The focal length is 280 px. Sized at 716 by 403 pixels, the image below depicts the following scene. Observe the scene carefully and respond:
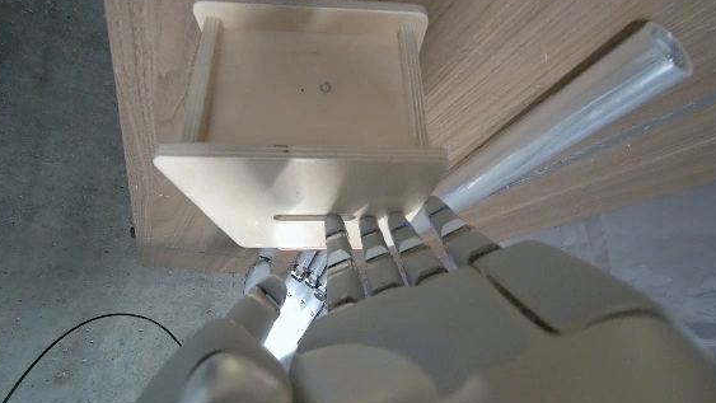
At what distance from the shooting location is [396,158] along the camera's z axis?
0.114 m

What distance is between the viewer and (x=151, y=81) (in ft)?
0.782

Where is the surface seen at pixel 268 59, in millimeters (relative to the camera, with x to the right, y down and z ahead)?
(-49, -71, 158)

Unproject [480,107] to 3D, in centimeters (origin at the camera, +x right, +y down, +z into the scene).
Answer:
(11.6, -8.2, 27.8)

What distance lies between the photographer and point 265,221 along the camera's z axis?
15.7cm

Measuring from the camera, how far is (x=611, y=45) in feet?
0.735

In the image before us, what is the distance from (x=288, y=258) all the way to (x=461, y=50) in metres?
0.635

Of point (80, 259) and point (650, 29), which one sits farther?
point (80, 259)

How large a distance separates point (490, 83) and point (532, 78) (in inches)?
1.33

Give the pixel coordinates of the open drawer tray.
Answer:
(307, 87)

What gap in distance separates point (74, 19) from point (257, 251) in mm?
855

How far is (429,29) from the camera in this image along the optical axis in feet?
0.682

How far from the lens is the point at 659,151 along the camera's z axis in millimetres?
361

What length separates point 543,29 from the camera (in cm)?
21.2

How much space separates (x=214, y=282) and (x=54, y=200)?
0.433 meters

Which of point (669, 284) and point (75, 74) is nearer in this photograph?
point (669, 284)

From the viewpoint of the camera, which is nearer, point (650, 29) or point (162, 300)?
point (650, 29)

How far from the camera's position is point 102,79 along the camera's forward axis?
0.841 meters
